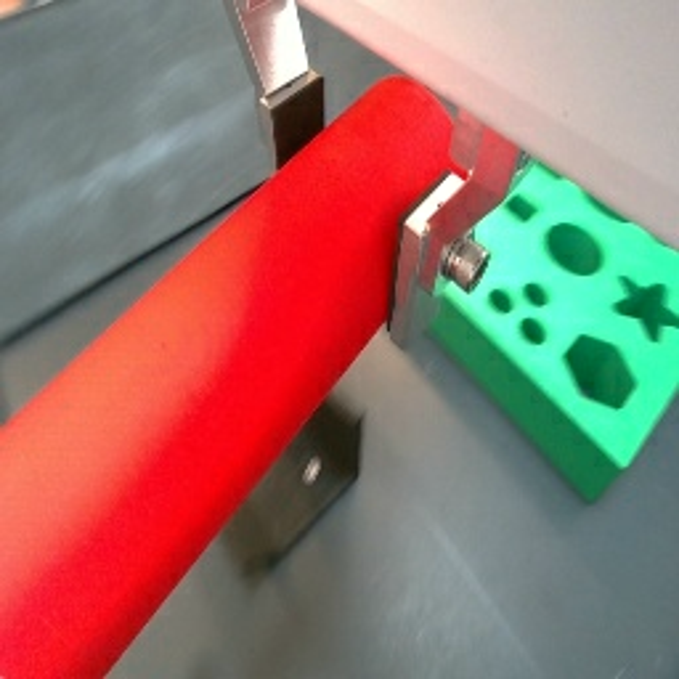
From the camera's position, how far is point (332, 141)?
0.130 m

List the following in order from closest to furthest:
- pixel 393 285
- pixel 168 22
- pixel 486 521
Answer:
pixel 393 285 < pixel 486 521 < pixel 168 22

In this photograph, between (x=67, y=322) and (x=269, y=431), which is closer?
(x=269, y=431)

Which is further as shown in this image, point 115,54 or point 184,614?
point 115,54

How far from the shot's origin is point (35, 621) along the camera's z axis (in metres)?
0.084

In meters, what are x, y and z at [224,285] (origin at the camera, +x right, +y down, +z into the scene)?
(-0.028, -0.010, 0.107)

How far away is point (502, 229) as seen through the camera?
391 mm

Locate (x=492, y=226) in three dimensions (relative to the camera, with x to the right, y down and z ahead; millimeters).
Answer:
(152, -80, 393)

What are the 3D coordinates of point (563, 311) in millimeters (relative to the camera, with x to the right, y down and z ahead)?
(194, -17, 344)

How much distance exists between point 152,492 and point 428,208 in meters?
0.087

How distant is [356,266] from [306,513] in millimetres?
228

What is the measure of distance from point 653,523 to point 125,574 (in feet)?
1.213

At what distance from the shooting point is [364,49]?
55.7cm

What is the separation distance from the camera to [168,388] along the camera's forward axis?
0.320 feet

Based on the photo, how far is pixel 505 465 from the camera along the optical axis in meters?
0.336

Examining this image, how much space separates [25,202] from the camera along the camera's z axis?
40.4 centimetres

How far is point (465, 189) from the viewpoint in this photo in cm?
10.9

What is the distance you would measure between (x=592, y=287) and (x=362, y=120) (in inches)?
12.25

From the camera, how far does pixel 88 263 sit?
1.393 feet

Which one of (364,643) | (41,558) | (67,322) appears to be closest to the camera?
(41,558)

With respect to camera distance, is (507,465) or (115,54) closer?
(507,465)

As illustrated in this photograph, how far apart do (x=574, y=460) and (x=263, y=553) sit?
0.782 ft

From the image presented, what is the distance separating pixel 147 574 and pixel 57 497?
0.080ft
